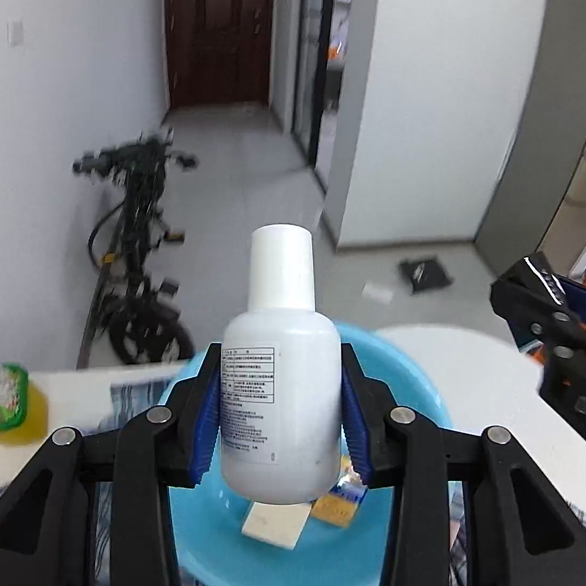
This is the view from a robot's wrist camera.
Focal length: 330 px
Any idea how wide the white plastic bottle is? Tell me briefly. The width across the white plastic bottle works out to 0.037 metres.
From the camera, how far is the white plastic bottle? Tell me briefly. The z-distance from the camera to the white plastic bottle is 0.094 metres.
